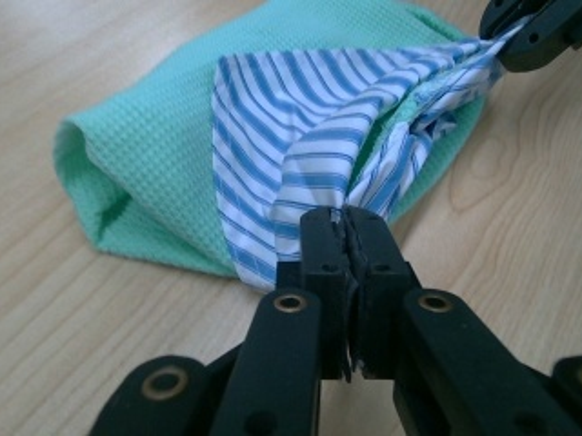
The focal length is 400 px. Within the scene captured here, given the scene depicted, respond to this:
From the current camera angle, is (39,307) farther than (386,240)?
Yes

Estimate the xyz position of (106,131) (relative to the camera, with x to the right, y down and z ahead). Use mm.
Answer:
(-56, -26, 120)

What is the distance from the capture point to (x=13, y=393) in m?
0.120

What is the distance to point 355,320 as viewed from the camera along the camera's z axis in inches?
3.12

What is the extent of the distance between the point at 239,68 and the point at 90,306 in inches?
3.85

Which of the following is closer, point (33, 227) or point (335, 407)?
point (335, 407)

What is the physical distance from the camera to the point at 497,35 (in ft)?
0.463

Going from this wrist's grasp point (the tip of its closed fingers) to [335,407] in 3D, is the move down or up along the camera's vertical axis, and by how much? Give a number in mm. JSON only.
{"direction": "down", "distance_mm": 48}

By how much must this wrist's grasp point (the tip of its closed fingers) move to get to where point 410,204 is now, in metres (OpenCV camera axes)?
(0.034, -0.013, 0.035)

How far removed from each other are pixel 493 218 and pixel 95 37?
0.704 ft

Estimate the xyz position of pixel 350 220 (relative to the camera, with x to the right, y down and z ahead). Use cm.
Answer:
(1.4, 0.1, 9.4)

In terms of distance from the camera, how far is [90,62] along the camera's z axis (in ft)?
0.656

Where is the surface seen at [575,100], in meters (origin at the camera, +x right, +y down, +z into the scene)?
(0.129, -0.053, 0.175)

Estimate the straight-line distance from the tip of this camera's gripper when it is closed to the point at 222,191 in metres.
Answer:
0.037

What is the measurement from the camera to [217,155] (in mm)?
127

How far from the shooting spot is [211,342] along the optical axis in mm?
126

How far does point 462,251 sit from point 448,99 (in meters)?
0.053

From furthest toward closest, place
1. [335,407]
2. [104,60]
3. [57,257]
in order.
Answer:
[104,60] → [57,257] → [335,407]

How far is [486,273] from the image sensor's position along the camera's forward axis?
13.5cm

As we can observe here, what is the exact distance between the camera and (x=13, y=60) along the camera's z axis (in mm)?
203

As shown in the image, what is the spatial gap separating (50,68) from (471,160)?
8.08 inches

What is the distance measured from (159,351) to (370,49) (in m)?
0.139

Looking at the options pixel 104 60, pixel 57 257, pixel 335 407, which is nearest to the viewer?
pixel 335 407

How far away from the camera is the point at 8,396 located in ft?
0.392

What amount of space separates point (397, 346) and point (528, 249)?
9.1cm

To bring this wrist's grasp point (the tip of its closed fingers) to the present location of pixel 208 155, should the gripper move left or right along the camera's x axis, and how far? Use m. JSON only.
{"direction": "left", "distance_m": 0.038}
